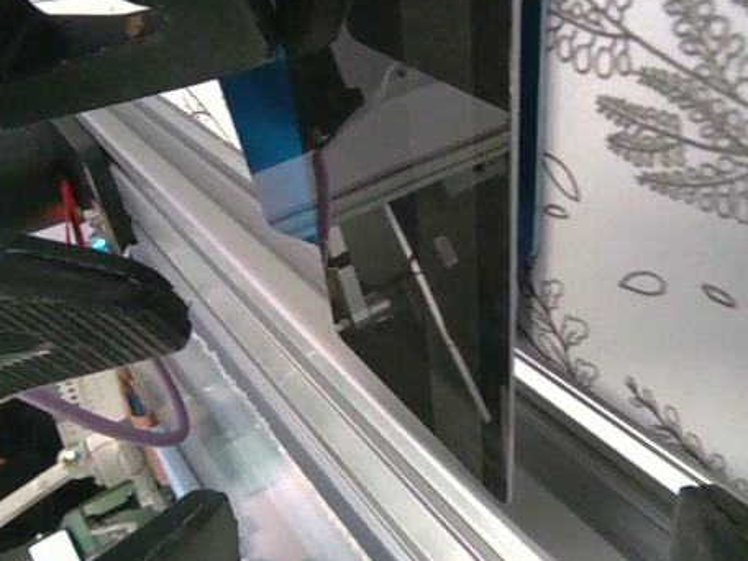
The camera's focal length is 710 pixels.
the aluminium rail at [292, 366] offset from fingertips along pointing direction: 8.5 centimetres
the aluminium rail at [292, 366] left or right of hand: Left
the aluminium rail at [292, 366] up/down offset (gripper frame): Down by 3.0 centimetres
